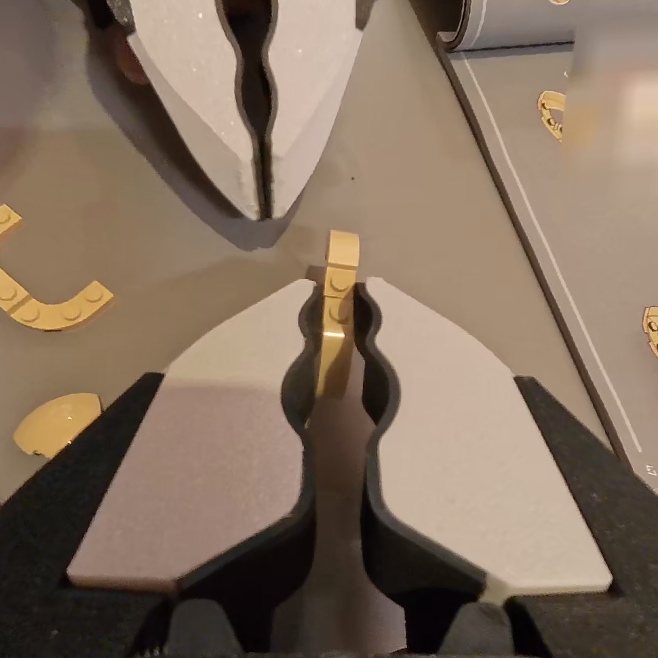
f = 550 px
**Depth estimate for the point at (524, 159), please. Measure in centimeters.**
21.1 cm

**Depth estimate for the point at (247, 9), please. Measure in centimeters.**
20.0 cm

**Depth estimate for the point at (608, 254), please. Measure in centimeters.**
19.9 cm

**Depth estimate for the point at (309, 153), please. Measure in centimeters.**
15.5 cm

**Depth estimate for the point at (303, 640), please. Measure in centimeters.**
14.0 cm

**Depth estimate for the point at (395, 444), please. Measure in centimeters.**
8.2 cm

